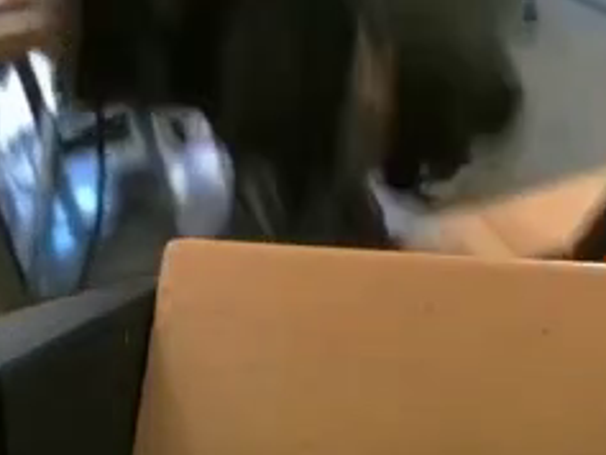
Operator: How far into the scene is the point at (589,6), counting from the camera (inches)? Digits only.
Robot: 137.8
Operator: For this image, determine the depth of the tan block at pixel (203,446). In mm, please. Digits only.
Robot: 92
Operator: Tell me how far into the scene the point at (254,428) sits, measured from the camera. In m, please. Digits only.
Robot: 0.092
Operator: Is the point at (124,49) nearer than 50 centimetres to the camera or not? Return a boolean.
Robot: True
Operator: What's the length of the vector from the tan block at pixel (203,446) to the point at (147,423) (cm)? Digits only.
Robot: 0.7
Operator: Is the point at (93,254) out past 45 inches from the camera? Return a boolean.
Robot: True
